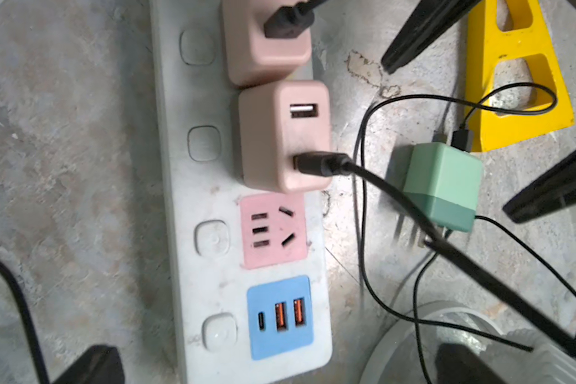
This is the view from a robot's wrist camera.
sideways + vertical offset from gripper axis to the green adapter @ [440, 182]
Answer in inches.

3.9 inches to the right and 1.2 inches down.

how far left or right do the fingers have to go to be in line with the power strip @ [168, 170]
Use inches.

1.9 inches to the left.

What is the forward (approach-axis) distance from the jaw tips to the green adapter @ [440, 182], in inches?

About 5.3 inches.

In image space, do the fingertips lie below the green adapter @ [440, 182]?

Yes.

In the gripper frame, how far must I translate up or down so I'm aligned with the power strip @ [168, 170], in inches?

0.2 inches up.

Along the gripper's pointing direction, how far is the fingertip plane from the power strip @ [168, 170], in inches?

About 3.3 inches.

